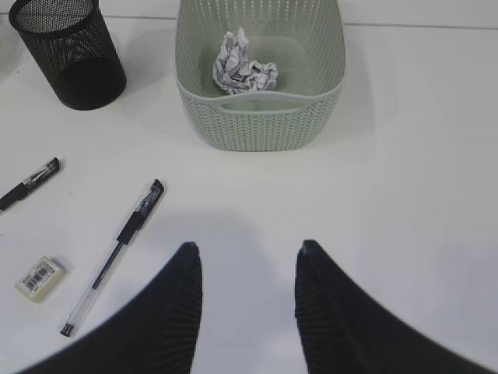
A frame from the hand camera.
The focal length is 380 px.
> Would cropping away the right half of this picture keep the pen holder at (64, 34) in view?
yes
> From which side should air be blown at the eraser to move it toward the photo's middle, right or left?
left
